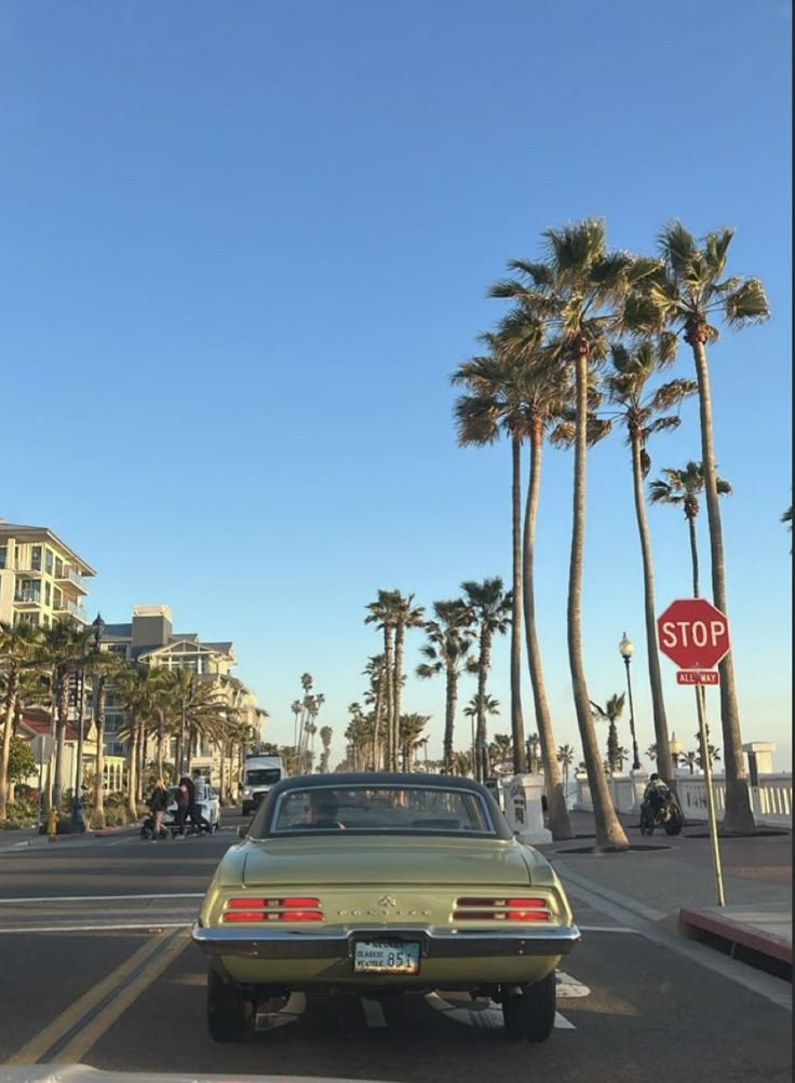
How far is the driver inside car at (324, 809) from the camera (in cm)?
671.1
